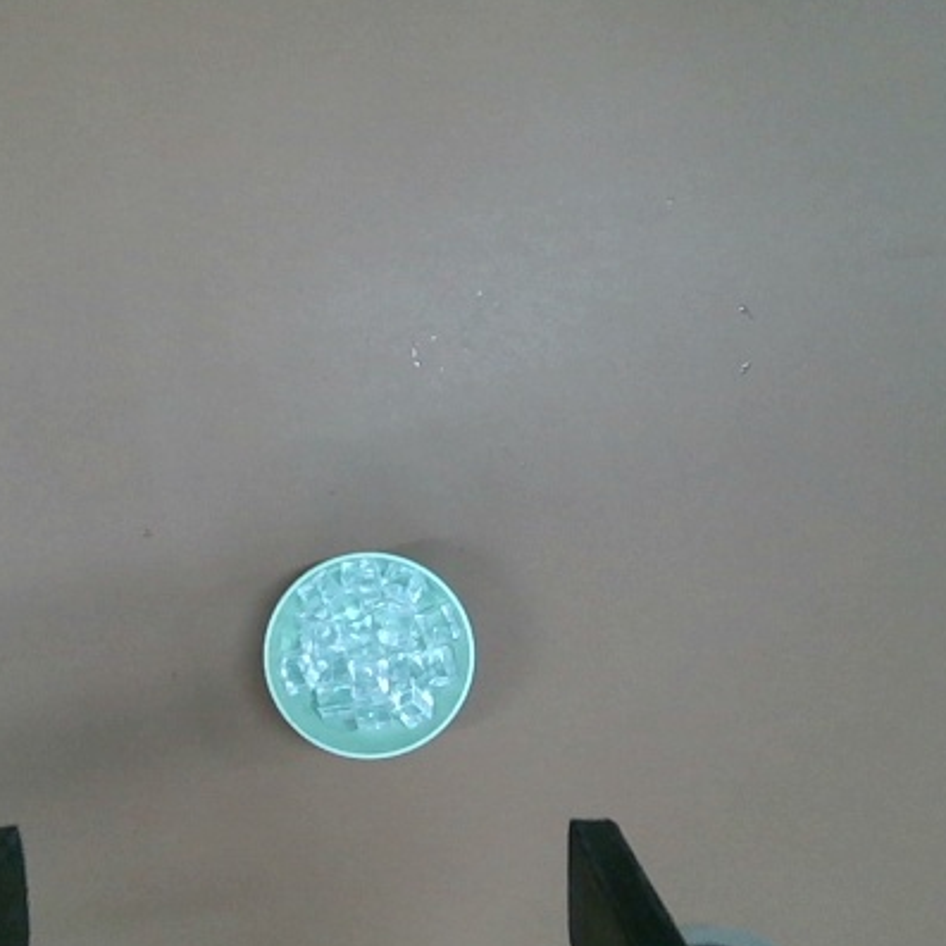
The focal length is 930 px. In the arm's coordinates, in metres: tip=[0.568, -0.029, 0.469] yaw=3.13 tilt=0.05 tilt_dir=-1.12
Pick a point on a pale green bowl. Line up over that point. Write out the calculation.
Pale green bowl: at (372, 656)
Going straight down, the gripper lands at: (349, 549)
Error right in the picture ≈ 0.014 m
Error up in the picture ≈ -0.072 m
Picture right, in the arm's axes = (cos(yaw), sin(yaw)) = (cos(3.13), sin(3.13)) = (-1.000, 0.012)
Picture up, in the arm's axes = (-sin(yaw), cos(yaw)) = (-0.012, -1.000)
Move = error right * picture right + error up * picture up = 0.014 * (-1.000, 0.012) + (-0.072) * (-0.012, -1.000) = (-0.013, 0.072) m
New position = tip + move = (0.568, -0.029) + (-0.013, 0.072) = (0.555, 0.043) m
Distance to move = sqrt((-0.013)^2 + 0.072^2) = 0.073 m
Lined up to begin with (within 0.02 m)? 0.073 >= 0.02, so no
